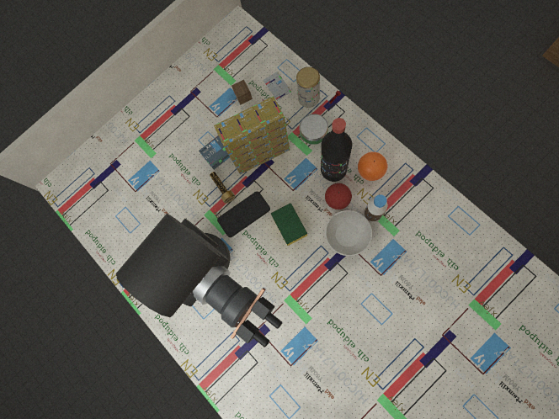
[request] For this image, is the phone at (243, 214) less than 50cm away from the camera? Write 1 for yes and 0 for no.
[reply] 0
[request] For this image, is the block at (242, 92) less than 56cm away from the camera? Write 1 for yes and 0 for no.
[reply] 0
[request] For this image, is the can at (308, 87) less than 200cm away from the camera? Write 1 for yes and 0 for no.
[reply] 1
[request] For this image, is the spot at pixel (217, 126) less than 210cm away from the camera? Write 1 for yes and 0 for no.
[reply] 1
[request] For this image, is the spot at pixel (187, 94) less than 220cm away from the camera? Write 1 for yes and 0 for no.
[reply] 1
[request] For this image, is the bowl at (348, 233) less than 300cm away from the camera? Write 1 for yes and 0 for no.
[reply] 1
